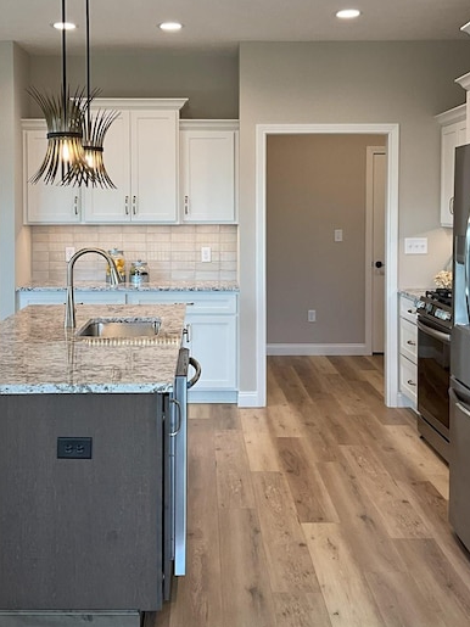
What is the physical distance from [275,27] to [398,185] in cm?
151

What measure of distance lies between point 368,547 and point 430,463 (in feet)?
4.07

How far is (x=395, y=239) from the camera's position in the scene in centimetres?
552

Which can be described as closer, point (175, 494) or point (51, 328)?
point (175, 494)

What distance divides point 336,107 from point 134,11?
172 cm

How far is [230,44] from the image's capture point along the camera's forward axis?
5.36 meters

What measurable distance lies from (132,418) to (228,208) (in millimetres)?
3399

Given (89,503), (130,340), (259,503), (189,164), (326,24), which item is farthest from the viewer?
(189,164)

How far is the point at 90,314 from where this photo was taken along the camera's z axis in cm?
397

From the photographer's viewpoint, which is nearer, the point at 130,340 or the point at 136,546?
the point at 136,546

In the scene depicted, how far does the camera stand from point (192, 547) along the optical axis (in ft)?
11.0

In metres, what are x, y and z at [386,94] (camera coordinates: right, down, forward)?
(1.14, -1.64, 5.35)

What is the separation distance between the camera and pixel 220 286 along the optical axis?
17.6 ft

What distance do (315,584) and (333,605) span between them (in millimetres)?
158

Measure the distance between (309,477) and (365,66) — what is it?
3029 millimetres

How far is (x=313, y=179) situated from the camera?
7246 mm

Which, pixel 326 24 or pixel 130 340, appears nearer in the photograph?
pixel 130 340

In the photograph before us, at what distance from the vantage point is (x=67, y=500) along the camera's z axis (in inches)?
101

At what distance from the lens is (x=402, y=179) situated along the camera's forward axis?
5446 millimetres

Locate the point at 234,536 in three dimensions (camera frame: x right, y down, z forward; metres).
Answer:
(-0.01, 1.01, 3.46)

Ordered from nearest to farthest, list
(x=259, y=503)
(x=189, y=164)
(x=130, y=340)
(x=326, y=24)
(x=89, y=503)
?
(x=89, y=503)
(x=130, y=340)
(x=259, y=503)
(x=326, y=24)
(x=189, y=164)

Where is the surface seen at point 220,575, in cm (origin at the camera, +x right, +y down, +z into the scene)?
(-6, 106, 311)

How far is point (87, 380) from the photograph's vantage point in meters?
2.42
